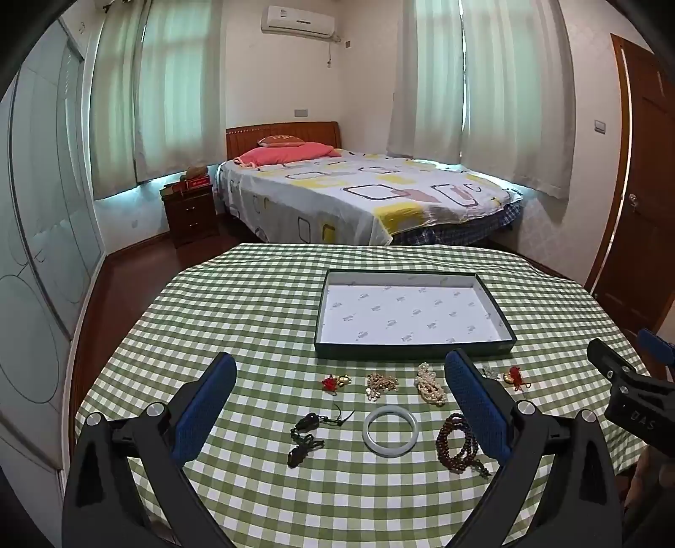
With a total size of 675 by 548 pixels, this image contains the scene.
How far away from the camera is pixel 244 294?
0.525 meters

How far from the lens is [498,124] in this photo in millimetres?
1324

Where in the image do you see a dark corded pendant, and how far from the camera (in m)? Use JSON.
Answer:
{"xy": [305, 439], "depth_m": 0.265}

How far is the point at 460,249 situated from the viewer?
2.389 feet

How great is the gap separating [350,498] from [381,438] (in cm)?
8.7

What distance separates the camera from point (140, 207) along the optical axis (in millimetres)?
1815

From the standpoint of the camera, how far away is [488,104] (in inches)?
51.56

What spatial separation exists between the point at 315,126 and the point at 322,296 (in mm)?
2800

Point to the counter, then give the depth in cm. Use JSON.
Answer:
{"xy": [262, 295], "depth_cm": 52.1}

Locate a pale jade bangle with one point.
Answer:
(390, 427)

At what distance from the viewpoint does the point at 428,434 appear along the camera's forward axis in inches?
10.57

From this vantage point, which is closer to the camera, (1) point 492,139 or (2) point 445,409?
(2) point 445,409

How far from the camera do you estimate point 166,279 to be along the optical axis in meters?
1.509

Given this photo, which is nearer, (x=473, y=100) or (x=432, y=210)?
(x=432, y=210)

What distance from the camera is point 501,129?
4.328 feet

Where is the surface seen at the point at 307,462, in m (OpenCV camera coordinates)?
(-0.038, 0.208, 0.243)

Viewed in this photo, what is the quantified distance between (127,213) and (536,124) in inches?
133.31

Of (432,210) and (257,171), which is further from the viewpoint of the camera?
(257,171)

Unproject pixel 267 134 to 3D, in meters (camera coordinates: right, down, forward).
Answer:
(-0.760, -1.524, 2.286)

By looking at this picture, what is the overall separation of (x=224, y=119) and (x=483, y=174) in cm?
229.3
